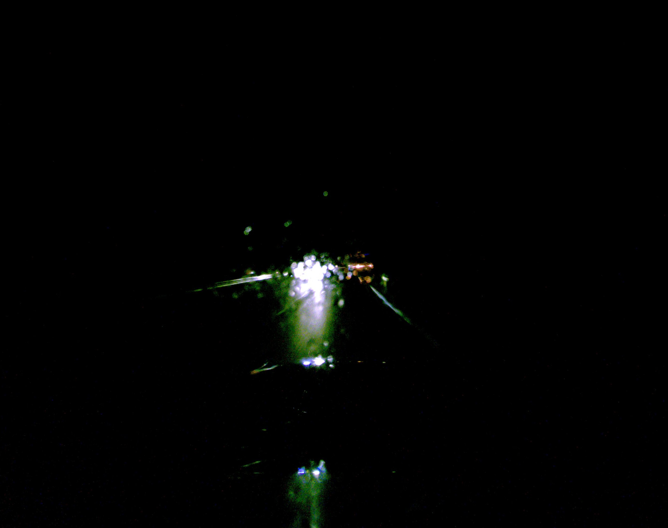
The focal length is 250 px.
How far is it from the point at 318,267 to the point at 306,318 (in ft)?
63.0

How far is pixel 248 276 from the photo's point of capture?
17.0 metres

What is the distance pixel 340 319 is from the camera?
699 centimetres

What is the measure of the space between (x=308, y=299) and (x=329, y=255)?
199 ft

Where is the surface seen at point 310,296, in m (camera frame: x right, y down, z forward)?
(-1.37, 1.63, 12.04)

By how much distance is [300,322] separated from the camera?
6745 millimetres

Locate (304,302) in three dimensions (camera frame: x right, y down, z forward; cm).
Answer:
(-135, 159, 997)

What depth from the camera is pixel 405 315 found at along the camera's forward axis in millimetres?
7271

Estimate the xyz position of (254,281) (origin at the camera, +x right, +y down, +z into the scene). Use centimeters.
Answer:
(-576, 129, 1703)

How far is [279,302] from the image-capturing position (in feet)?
33.9

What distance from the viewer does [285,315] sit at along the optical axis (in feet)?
24.8

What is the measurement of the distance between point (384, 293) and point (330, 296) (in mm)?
2599

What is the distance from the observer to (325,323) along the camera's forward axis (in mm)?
6688

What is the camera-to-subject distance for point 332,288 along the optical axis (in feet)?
52.6

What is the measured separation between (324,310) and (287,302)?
84.1 inches

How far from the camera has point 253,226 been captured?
1694 cm
